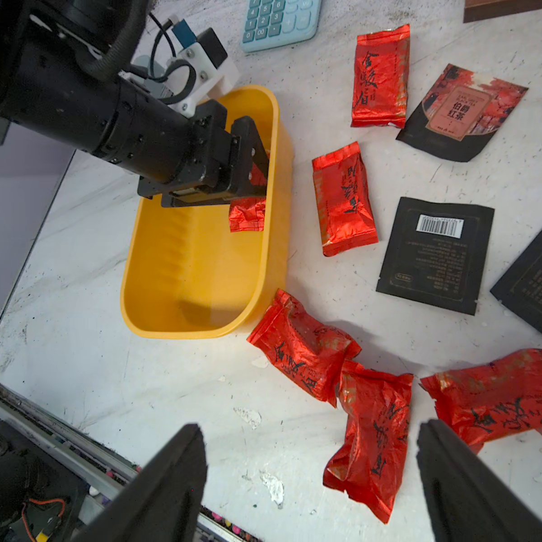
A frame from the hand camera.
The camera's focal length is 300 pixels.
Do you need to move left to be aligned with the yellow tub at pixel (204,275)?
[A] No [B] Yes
[B]
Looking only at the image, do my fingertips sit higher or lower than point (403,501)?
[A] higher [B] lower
[A]
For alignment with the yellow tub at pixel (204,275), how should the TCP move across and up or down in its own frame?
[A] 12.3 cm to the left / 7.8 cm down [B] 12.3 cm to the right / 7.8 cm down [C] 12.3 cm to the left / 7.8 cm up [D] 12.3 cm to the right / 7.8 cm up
[A]
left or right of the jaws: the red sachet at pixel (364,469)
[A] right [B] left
[A]
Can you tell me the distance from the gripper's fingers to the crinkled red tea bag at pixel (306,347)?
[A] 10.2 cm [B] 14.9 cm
[B]
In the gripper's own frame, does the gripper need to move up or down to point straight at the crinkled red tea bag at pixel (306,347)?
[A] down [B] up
[A]
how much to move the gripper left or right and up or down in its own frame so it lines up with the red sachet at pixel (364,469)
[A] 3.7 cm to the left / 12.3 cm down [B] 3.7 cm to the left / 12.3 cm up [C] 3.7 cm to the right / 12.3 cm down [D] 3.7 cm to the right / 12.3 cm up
[C]
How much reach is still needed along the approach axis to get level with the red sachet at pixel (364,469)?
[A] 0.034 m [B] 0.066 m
[B]
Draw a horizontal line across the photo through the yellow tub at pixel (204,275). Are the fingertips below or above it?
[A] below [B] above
[A]
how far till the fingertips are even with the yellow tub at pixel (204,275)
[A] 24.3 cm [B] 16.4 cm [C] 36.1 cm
[A]
